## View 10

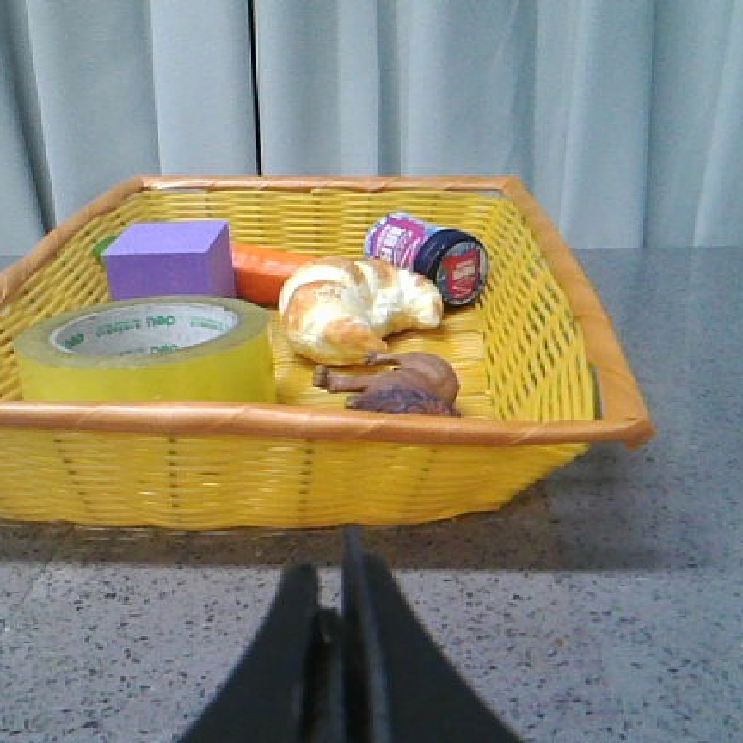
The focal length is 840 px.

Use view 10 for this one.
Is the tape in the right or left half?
left

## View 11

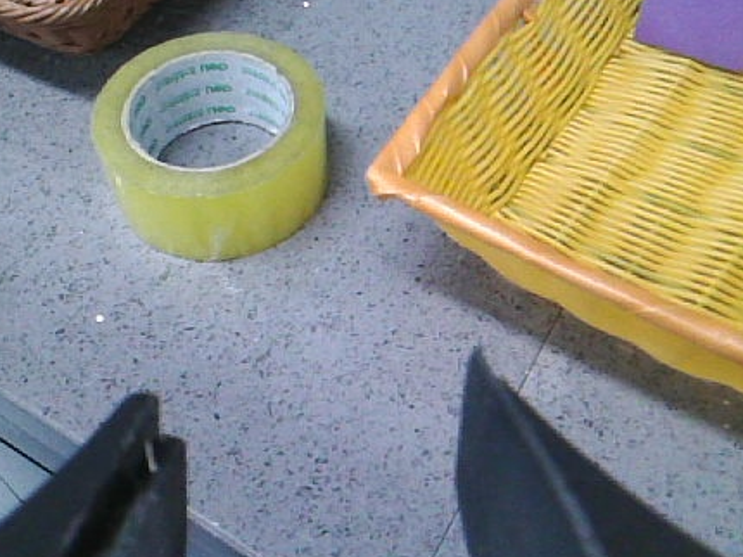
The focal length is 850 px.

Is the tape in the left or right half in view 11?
left

